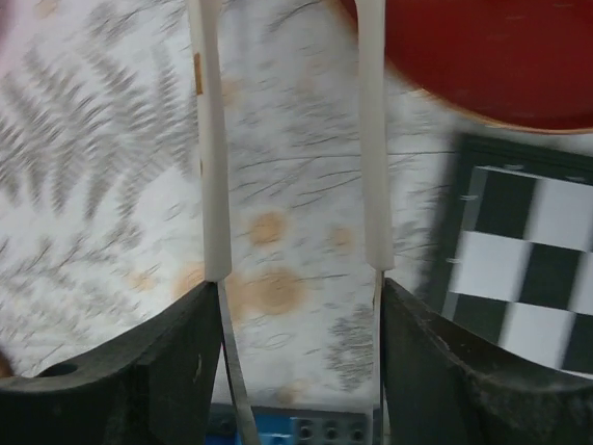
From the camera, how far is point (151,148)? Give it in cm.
26.1 centimetres

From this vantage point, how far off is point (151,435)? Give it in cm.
7.8 centimetres

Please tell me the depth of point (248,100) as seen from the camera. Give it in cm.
25.8 centimetres

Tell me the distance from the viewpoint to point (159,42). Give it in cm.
25.3 centimetres

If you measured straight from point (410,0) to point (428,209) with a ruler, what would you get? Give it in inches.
4.6 inches

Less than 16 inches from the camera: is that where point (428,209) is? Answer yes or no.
yes

